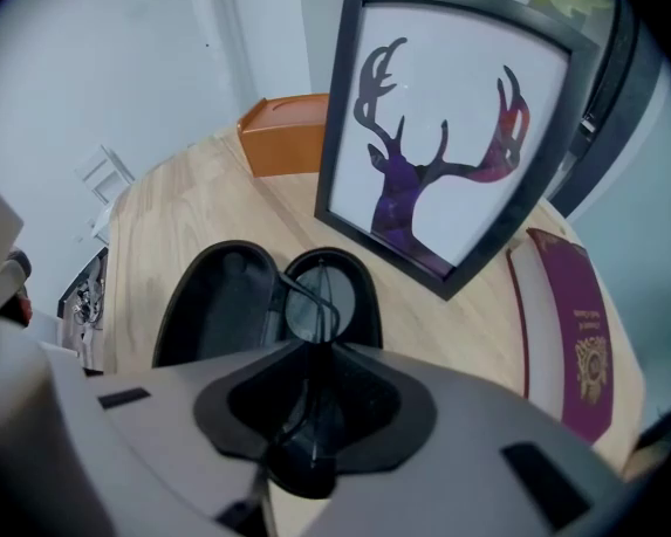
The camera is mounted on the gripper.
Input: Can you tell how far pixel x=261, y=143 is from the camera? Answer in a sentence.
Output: As far as I can tell, pixel x=261, y=143 is 7.1 in from the camera.
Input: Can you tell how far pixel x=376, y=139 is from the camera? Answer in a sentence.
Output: As far as I can tell, pixel x=376, y=139 is 4.3 in from the camera.
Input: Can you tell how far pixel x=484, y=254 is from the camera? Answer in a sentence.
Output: As far as I can tell, pixel x=484, y=254 is 4.2 in from the camera.
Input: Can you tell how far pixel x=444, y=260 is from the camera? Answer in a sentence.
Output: As far as I can tell, pixel x=444, y=260 is 5.1 in from the camera.
